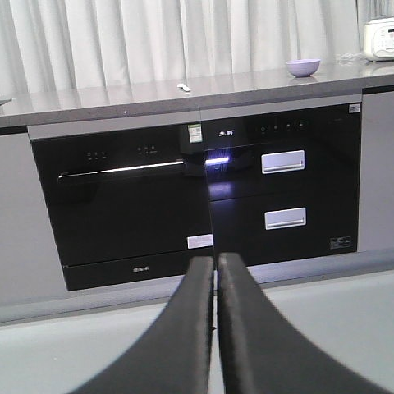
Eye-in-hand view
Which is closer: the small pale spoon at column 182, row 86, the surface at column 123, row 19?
The small pale spoon at column 182, row 86

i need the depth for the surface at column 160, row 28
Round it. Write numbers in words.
One hundred eighty-seven centimetres

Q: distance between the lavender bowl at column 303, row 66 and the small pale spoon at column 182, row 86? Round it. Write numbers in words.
Forty-seven centimetres

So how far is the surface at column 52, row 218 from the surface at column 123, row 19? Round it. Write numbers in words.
Ninety-seven centimetres

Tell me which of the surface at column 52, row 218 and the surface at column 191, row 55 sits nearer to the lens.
The surface at column 52, row 218

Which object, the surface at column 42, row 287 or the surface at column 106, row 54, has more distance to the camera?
The surface at column 106, row 54

